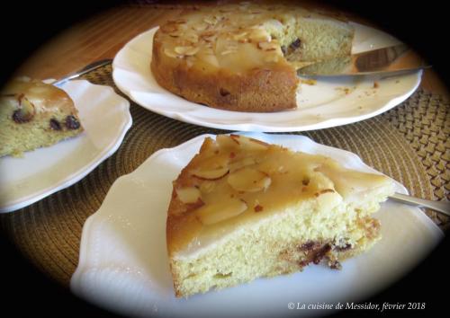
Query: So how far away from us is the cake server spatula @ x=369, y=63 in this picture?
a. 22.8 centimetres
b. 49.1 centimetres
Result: b. 49.1 centimetres
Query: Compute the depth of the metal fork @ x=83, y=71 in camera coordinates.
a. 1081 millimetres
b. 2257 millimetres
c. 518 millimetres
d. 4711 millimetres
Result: c. 518 millimetres
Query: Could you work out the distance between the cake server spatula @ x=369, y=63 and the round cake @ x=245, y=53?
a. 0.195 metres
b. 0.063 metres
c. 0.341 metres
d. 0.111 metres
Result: d. 0.111 metres
